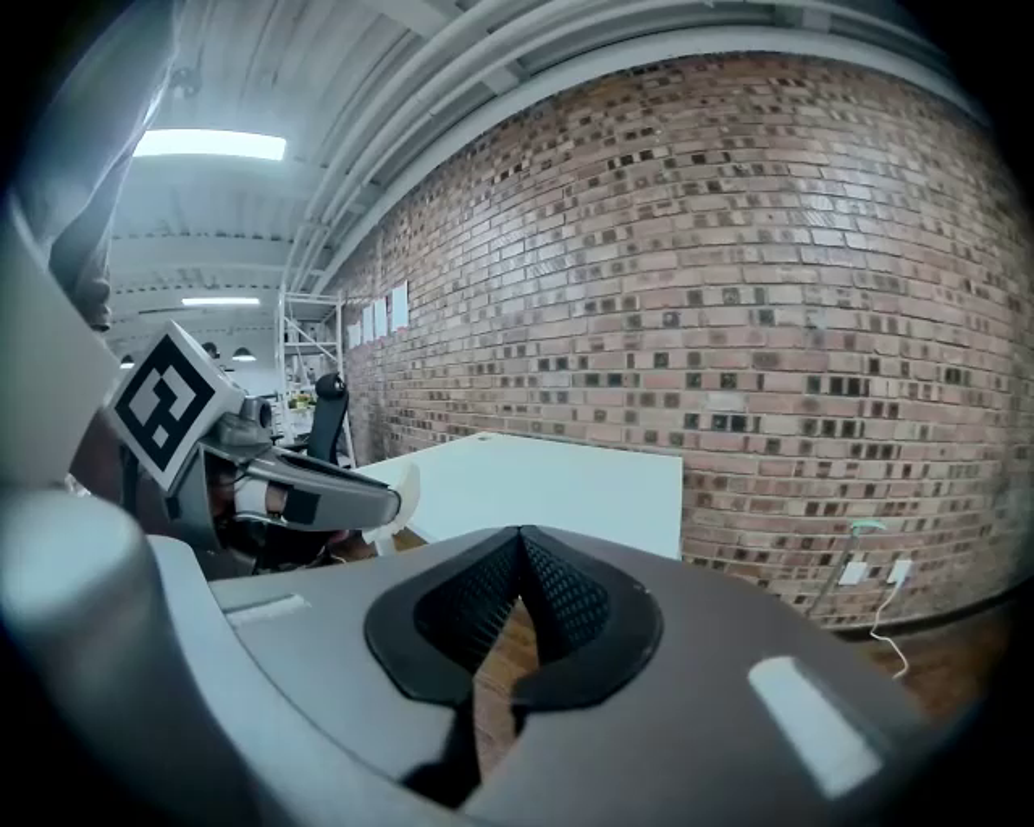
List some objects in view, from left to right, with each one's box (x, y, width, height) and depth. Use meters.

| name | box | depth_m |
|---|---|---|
| white metal shelf rack | [276, 289, 79, 178] | 2.361 |
| black office chair | [283, 373, 66, 92] | 1.381 |
| white paper sheet | [347, 321, 15, 28] | 1.966 |
| white paper sheet | [373, 299, 15, 39] | 1.622 |
| white paper sheet | [391, 283, 18, 50] | 1.446 |

